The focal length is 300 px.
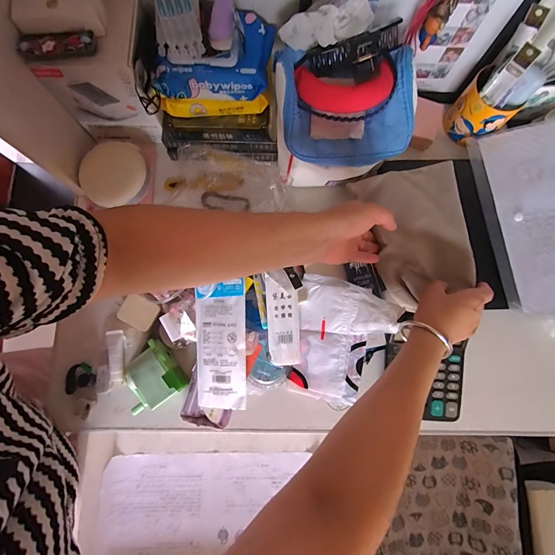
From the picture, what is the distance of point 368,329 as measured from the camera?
0.428 meters

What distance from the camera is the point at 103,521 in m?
0.547

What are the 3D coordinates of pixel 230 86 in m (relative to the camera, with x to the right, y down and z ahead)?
(-0.067, -0.271, 0.430)

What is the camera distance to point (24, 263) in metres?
0.196

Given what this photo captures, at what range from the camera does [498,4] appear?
0.410m

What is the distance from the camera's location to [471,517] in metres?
0.765

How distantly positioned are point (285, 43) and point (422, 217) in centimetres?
30.3

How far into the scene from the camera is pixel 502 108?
1.544 ft

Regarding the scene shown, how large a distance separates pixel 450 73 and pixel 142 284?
0.595m

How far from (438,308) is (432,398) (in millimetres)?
169

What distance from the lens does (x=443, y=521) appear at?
0.772 m

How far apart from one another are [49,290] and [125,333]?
285mm

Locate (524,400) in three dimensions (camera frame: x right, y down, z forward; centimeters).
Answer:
(38.5, 19.3, 47.4)

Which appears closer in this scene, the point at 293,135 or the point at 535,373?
the point at 293,135

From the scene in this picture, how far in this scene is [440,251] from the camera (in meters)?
0.426

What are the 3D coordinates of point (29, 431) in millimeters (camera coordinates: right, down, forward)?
(-196, 122, 241)

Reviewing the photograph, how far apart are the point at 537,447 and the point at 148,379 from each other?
130.7 cm

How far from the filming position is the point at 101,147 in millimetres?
495

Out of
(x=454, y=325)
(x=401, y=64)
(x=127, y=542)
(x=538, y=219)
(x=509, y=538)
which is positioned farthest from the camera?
(x=509, y=538)

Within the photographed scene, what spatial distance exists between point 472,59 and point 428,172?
0.215 m

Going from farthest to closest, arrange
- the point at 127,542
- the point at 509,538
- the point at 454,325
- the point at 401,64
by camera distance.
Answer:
the point at 509,538, the point at 127,542, the point at 401,64, the point at 454,325

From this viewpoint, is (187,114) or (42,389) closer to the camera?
(187,114)

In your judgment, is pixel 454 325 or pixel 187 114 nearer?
pixel 454 325
